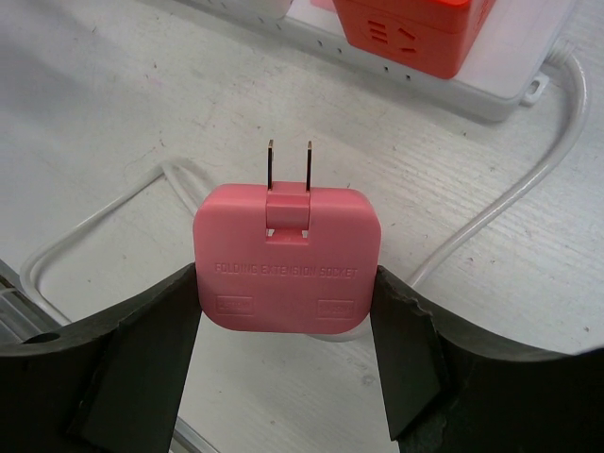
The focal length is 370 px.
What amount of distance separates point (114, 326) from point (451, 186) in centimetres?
17.9

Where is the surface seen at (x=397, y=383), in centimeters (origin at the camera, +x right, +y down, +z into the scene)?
(2.8, 4.4, 10.7)

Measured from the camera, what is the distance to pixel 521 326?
191 millimetres

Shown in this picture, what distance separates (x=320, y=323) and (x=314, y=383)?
10.3cm

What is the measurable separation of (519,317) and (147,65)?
0.290m

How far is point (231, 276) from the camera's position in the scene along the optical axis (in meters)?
0.131

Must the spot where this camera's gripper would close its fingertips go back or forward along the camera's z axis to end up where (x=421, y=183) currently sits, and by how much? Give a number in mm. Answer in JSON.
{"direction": "forward", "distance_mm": 59}

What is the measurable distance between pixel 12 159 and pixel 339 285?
0.320 m

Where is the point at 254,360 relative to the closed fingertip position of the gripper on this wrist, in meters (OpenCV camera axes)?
(-0.024, 0.065, 0.087)

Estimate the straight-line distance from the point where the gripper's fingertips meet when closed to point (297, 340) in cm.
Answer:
9.3

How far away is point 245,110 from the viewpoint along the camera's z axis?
0.242 m

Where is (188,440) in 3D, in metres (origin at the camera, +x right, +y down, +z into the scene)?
(-0.078, 0.142, 0.251)

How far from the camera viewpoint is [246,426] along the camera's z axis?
237 millimetres

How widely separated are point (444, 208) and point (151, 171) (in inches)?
7.76

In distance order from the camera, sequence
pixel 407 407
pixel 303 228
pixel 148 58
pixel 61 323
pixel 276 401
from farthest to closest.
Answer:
pixel 61 323
pixel 148 58
pixel 276 401
pixel 303 228
pixel 407 407

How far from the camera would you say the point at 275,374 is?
232 mm

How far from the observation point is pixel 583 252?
0.184m

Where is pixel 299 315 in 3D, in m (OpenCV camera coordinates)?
(-0.001, 0.031, 0.137)

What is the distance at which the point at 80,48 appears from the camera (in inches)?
11.28

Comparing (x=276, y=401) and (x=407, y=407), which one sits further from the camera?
(x=276, y=401)

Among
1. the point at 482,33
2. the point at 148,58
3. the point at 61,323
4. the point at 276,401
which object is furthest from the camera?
the point at 61,323

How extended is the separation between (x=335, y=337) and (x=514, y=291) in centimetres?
10.1

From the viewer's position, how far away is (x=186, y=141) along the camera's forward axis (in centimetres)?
25.5

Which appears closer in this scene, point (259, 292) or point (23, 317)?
point (259, 292)

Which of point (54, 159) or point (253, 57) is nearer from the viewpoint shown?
point (253, 57)

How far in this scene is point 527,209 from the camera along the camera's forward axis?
192 millimetres

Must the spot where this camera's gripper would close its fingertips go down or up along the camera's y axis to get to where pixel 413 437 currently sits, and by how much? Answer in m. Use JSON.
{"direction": "down", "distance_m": 0.035}
